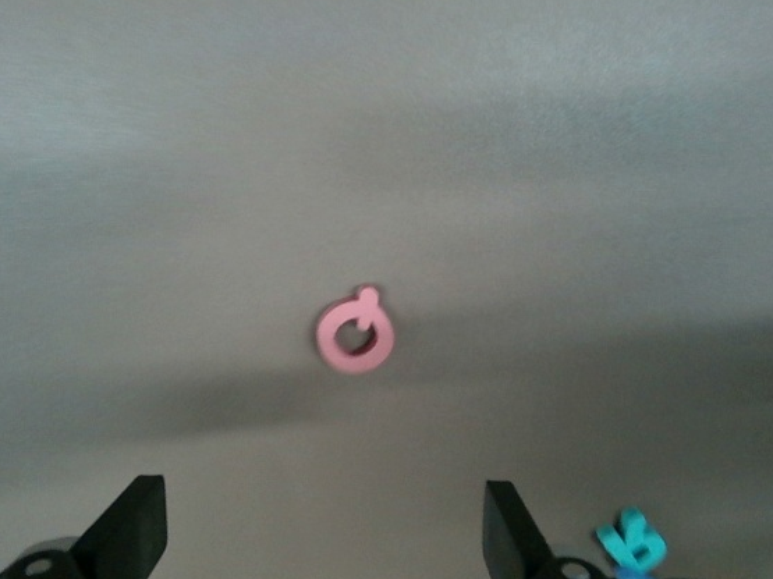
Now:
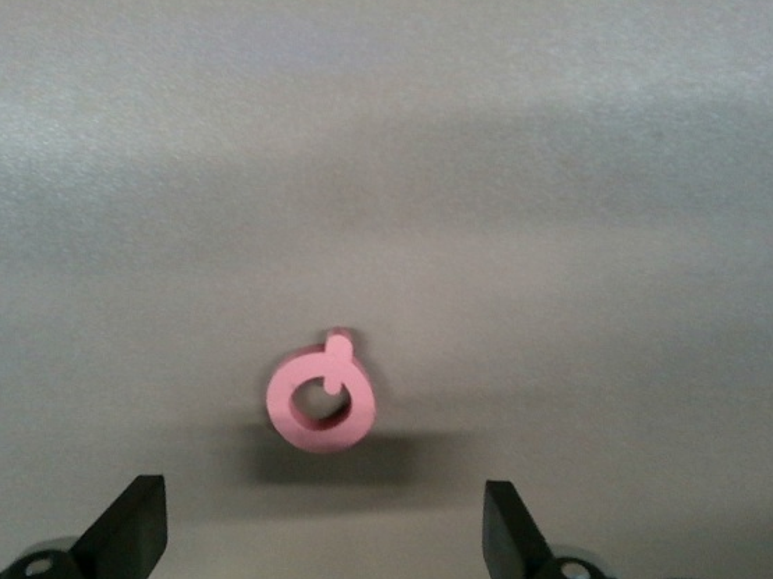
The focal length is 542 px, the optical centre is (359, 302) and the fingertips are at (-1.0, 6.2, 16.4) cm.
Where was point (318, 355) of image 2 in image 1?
[353, 303]
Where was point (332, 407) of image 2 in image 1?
[362, 339]
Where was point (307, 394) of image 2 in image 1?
[345, 331]
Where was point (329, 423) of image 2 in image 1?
[361, 351]
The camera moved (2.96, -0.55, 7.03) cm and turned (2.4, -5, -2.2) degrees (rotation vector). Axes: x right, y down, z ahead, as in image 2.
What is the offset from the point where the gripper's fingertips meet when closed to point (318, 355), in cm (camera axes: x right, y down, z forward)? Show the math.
Match in image 1: (353, 303)
Lens distortion: small
Corrected for the turn = (353, 303) rotated by (-2.4, 5, 2.2) degrees = (400, 326)
Disparity in x = 400 - 318 = 82 px
Pixels from centre = 400 - 359 = 41 px
Depth = (focal length * move right - pixels from centre * move ahead) / disparity = (542 * 2.96 - 41 * 7.03) / 82 = (1604.32 - 288.23) / 82 = 1316.09 / 82 = 16.0 cm
Right of the camera = (x - centre x) * depth / focal length = (318 - 359) * 16.0 / 542 = -1.2 cm
Down from the camera = (y - centre y) * depth / focal length = (355 - 302) * 16.0 / 542 = 1.6 cm
From the fingertips = (right, down, depth) - fingertips = (-1.2, 1.6, 16.0) - (-1.0, 6.2, 16.4) = (-0.2, -4.6, -0.4) cm
If I closed now, would that point be between the fingertips? no
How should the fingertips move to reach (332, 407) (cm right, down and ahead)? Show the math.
Match in image 1: (362, 339)
Lens distortion: small
Corrected for the turn = (362, 339) rotated by (-2.4, 5, 2.2) degrees = (408, 363)
Disparity in x = 408 - 332 = 76 px
Pixels from centre = 408 - 359 = 49 px
Depth = (focal length * move right - pixels from centre * move ahead) / disparity = (542 * 2.96 - 49 * 7.03) / 76 = (1604.32 - 344.47) / 76 = 1259.85 / 76 = 16.6 cm
Right of the camera = (x - centre x) * depth / focal length = (332 - 359) * 16.6 / 542 = -0.8 cm
Down from the camera = (y - centre y) * depth / focal length = (407 - 302) * 16.6 / 542 = 3.2 cm
From the fingertips = (right, down, depth) - fingertips = (-0.8, 3.2, 16.6) - (-1.0, 6.2, 16.4) = (0.2, -3.0, 0.2) cm
If I closed now, would that point be between the fingertips? no
